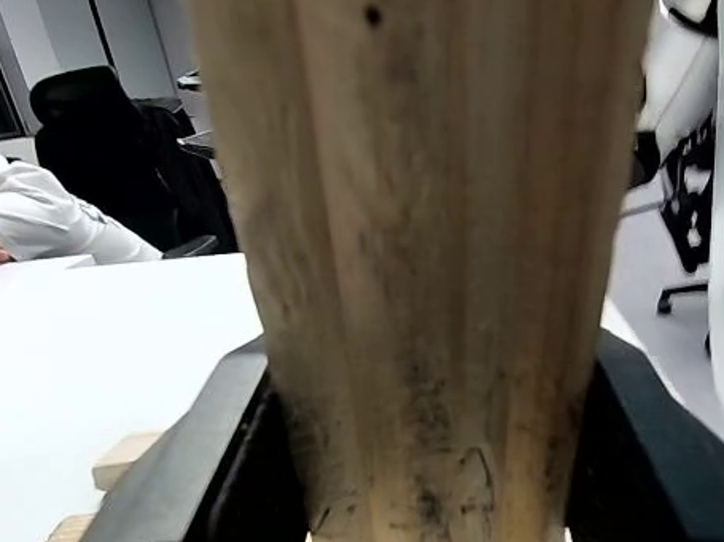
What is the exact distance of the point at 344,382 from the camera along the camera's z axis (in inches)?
2.45

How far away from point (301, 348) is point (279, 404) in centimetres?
1.1

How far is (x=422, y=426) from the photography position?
0.063 metres

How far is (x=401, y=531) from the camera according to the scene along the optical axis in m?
0.072

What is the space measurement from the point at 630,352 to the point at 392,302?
37 mm

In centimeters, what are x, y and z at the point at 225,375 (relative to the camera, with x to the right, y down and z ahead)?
(-1.9, 1.5, 7.1)

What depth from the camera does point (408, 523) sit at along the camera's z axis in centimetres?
7.1

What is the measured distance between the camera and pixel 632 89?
0.156 feet

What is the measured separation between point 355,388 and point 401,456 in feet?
0.042

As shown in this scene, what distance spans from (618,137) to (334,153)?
30mm

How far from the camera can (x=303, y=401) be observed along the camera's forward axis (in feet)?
0.215

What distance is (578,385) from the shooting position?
0.060 metres

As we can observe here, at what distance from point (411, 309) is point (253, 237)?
0.020m

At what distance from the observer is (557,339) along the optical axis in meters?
0.057

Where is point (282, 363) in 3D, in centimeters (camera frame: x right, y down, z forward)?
(-1.0, 1.2, 6.4)

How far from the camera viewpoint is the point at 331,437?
6.7 cm

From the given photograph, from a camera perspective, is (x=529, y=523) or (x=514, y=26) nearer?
(x=514, y=26)

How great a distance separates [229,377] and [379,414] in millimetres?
23

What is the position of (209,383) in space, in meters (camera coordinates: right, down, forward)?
(-0.021, 0.016, 0.070)
